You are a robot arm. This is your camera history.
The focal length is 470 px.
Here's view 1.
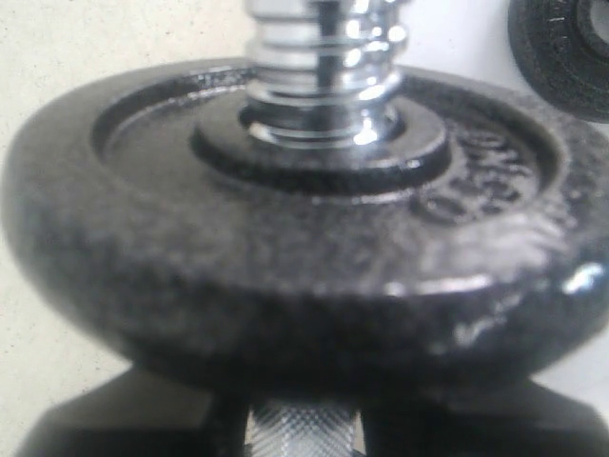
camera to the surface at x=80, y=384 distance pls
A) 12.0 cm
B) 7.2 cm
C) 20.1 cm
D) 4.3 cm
C
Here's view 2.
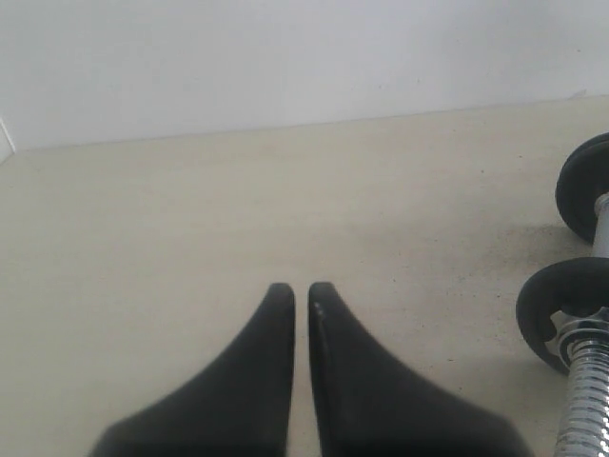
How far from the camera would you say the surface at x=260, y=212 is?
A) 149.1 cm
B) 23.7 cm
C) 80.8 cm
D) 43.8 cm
D
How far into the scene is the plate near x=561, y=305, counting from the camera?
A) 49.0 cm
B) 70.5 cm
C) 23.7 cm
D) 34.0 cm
C
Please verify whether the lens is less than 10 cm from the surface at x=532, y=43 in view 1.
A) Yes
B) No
B
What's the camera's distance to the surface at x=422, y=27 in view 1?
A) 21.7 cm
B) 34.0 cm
A
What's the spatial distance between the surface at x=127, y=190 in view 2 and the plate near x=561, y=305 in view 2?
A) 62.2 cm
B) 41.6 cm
B
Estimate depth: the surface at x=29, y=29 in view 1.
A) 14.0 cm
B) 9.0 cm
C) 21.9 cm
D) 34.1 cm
C
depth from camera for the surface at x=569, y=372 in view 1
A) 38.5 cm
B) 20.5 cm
B
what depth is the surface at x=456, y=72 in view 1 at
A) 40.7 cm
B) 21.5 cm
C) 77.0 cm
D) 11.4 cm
B
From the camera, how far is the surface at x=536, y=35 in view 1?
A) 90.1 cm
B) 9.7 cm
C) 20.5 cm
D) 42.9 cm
C
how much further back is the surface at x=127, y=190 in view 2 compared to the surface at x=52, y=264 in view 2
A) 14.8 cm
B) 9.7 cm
B
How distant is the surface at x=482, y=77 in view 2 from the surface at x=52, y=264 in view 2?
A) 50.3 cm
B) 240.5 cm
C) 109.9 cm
A
